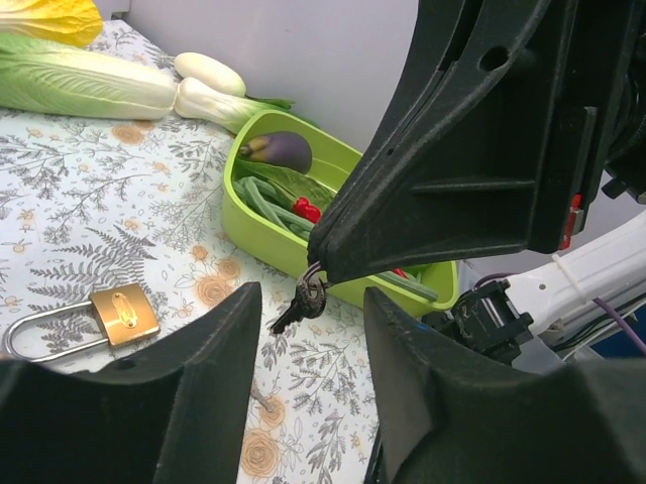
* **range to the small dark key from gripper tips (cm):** 3
